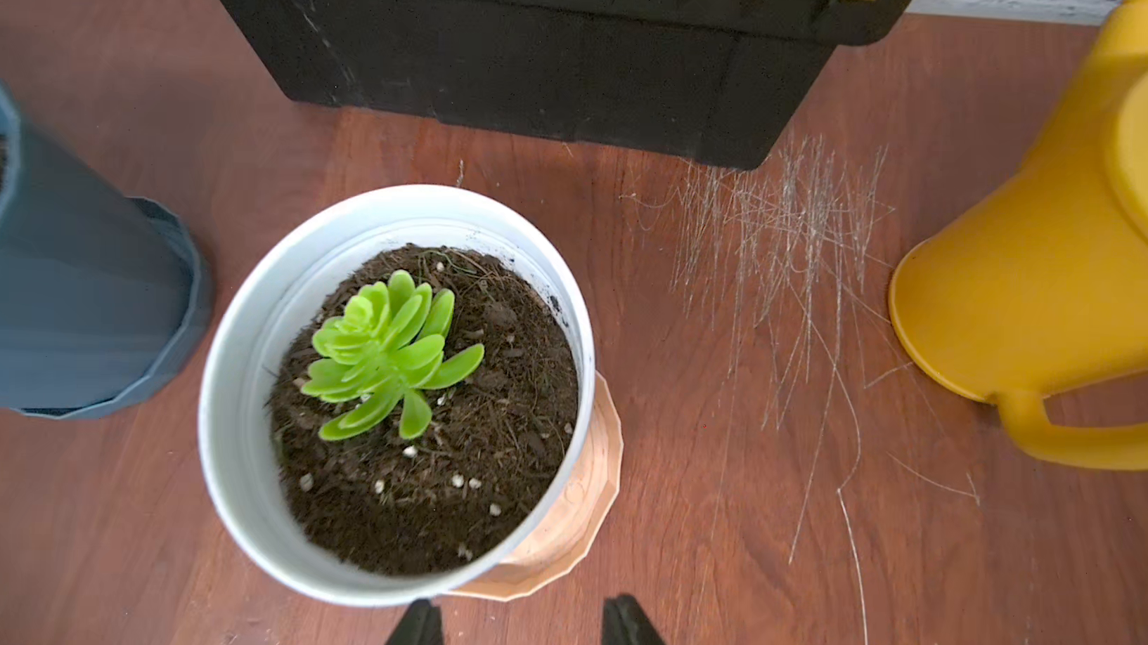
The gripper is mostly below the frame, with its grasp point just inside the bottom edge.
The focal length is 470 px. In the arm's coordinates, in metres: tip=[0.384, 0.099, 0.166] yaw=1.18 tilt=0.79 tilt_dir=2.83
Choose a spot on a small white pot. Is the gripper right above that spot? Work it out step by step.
Small white pot: at (434, 216)
Going straight down, the gripper lands at: (549, 569)
Error right in the image ≈ -0.039 m
Error up in the image ≈ 0.121 m
Image right, in the arm's axes = (cos(yaw), sin(yaw)) = (cos(1.18), sin(1.18)) = (0.381, 0.925)
Image up, in the arm's axes = (-sin(yaw), cos(yaw)) = (-0.925, 0.381)
Move = error right × image right + error up × image up = -0.039 × (0.381, 0.925) + 0.121 × (-0.925, 0.381) = (-0.127, 0.010) m
Goal = tip + move = (0.384, 0.099) + (-0.127, 0.010) = (0.257, 0.109) m
Length of the move = √((-0.127)² + 0.010²) = 0.127 m
Lined up (within 0.02 m)? 0.127 ≥ 0.02, so no
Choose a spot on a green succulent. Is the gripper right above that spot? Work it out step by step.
Green succulent: at (382, 345)
Going straight down, the gripper lands at: (549, 569)
Error right in the image ≈ -0.054 m
Error up in the image ≈ 0.073 m
Image right, in the arm's axes = (cos(yaw), sin(yaw)) = (cos(1.18), sin(1.18)) = (0.381, 0.925)
Image up, in the arm's axes = (-sin(yaw), cos(yaw)) = (-0.925, 0.381)
Move = error right × image right + error up × image up = -0.054 × (0.381, 0.925) + 0.073 × (-0.925, 0.381) = (-0.088, -0.022) m
Goal = tip + move = (0.384, 0.099) + (-0.088, -0.022) = (0.296, 0.077) m
Length of the move = √((-0.088)² + (-0.022)²) = 0.091 m
Lined up (within 0.02 m)? 0.091 ≥ 0.02, so no
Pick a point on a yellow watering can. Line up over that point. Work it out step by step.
Yellow watering can: at (1066, 289)
Going straight down, the gripper lands at: (549, 569)
Error right in the image ≈ 0.201 m
Error up in the image ≈ 0.101 m
Image right, in the arm's axes = (cos(yaw), sin(yaw)) = (cos(1.18), sin(1.18)) = (0.381, 0.925)
Image up, in the arm's axes = (-sin(yaw), cos(yaw)) = (-0.925, 0.381)
Move = error right × image right + error up × image up = 0.201 × (0.381, 0.925) + 0.101 × (-0.925, 0.381) = (-0.017, 0.224) m
Goal = tip + move = (0.384, 0.099) + (-0.017, 0.224) = (0.367, 0.323) m
Length of the move = √((-0.017)² + 0.224²) = 0.225 m
Lined up before moving (within 0.02 m)? 0.225 ≥ 0.02, so no
